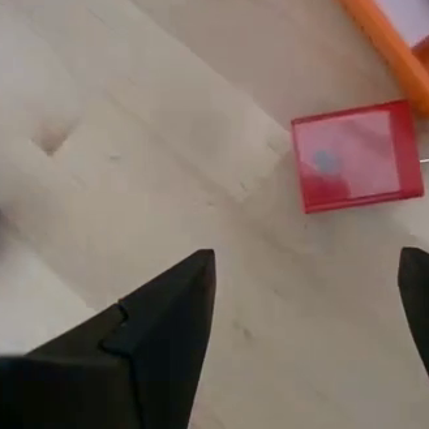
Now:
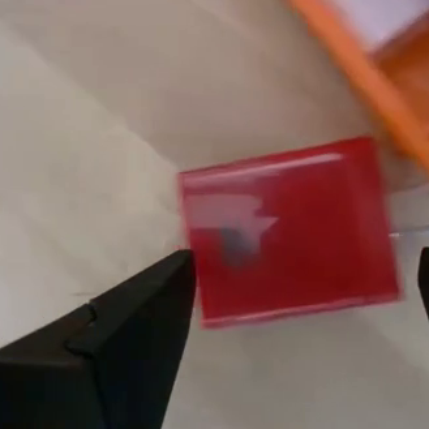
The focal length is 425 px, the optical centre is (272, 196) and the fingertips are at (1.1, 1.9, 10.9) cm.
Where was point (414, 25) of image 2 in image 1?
out of view
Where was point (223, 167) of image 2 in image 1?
[317, 117]
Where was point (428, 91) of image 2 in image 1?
out of view
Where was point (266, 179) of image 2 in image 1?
[343, 125]
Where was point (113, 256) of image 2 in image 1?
[235, 177]
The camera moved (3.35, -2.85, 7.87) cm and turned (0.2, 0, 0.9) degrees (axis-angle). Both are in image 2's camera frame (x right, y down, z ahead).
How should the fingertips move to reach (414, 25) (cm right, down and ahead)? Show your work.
Same point in image 1: out of view, so can't triangulate
Estimated depth ≈ 11.4 cm
Right of the camera = (x − centre x) × depth / focal length = (414 − 272) × 11.4 / 425 = 3.8 cm
Down from the camera = (y − centre y) × depth / focal length = (25 − 196) × 11.4 / 425 = -4.6 cm
Offset = (right, down, depth) − fingertips = (3.8, -4.6, 11.4) − (1.1, 1.9, 10.9) = (2.7, -6.5, 0.5) cm
Is that point where the fingertips would close? no
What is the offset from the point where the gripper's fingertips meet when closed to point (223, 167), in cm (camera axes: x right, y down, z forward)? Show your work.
Same point in image 1: (317, 117)
Lens distortion: small
Without the rotation = (317, 117) rotated by (-0.2, 0, -0.9) degrees = (316, 118)
Shift in x = 316 − 223 = 93 px
Pixels from centre = 316 − 272 = 44 px
Depth = (focal length × move right − pixels from centre × move ahead) / shift = (425 × 3.35 − 44 × 7.87) / 93 = (1423.75 − 346.28) / 93 = 1077.47 / 93 = 11.6 cm
Right of the camera = (x − centre x) × depth / focal length = (223 − 272) × 11.6 / 425 = -1.3 cm
Down from the camera = (y − centre y) × depth / focal length = (167 − 196) × 11.6 / 425 = -0.8 cm
Offset = (right, down, depth) − fingertips = (-1.3, -0.8, 11.6) − (1.1, 1.9, 10.9) = (-2.4, -2.7, 0.7) cm
Is that point where the fingertips would close? no
